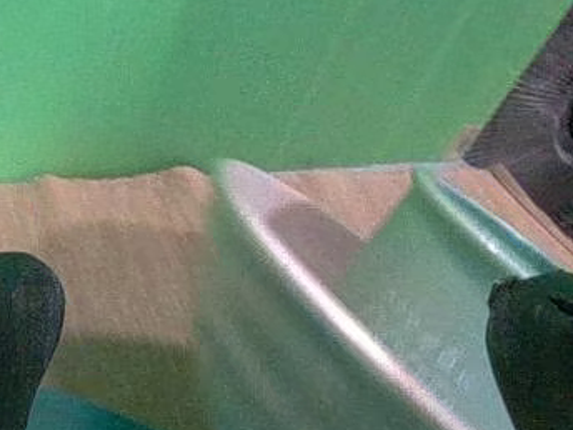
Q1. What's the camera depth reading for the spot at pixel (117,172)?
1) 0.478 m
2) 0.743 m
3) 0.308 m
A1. 3

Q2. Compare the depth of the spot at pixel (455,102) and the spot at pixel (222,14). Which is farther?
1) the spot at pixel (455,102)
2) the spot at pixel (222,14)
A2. 1

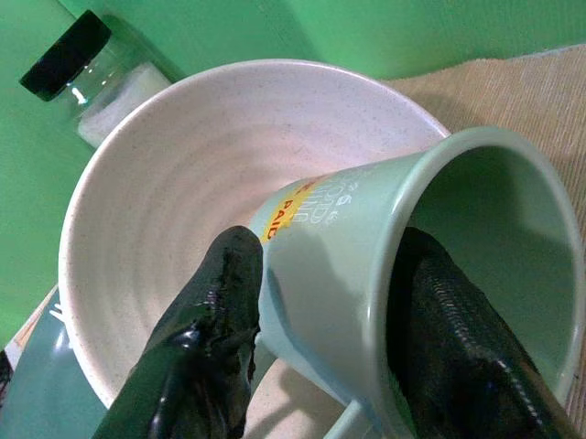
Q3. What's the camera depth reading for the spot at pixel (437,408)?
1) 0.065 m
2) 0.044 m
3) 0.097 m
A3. 1

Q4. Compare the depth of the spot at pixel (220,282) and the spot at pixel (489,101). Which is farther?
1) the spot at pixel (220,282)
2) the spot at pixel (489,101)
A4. 2

